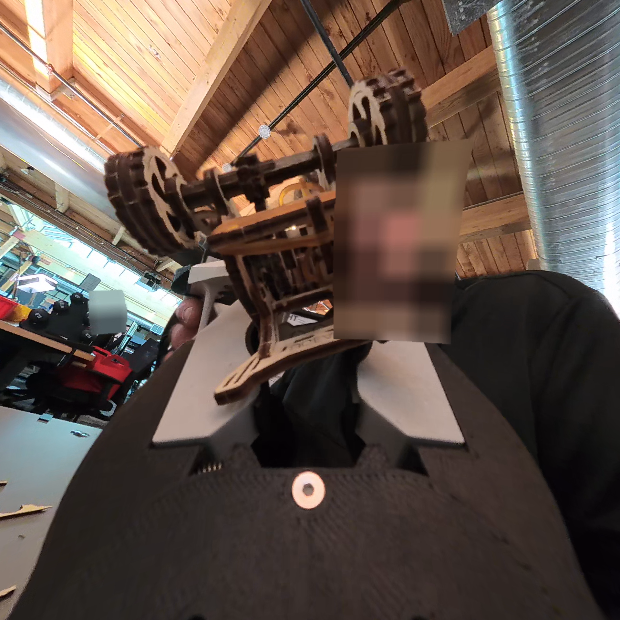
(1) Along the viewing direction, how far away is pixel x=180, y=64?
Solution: 254 cm
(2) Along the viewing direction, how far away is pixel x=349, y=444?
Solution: 32 cm
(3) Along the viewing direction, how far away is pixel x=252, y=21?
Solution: 182 cm
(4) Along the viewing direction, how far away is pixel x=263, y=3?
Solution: 171 cm
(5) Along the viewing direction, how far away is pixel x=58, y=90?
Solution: 306 cm
